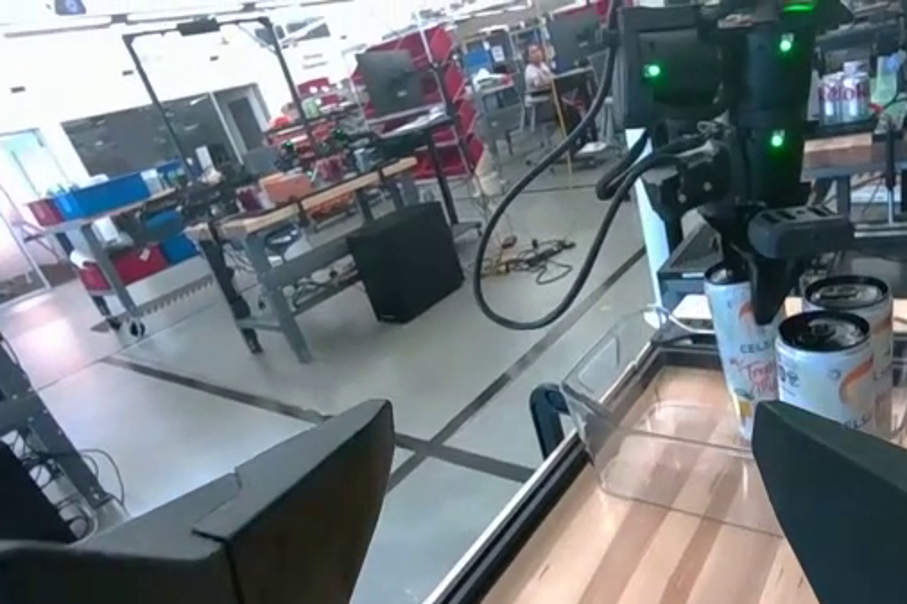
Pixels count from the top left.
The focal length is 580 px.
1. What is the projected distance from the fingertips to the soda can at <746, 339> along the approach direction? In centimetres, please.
Around 30.9 centimetres forward.
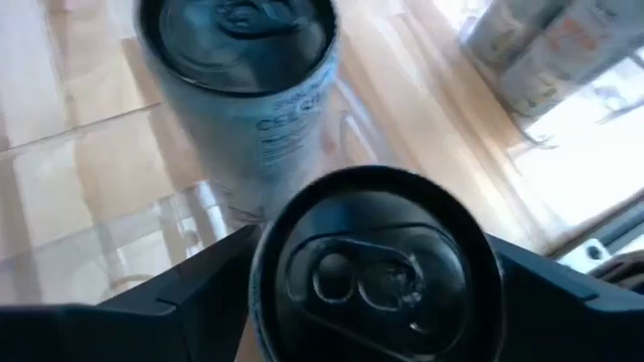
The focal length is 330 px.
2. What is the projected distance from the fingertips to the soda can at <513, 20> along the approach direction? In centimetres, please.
Around 20.6 centimetres forward.
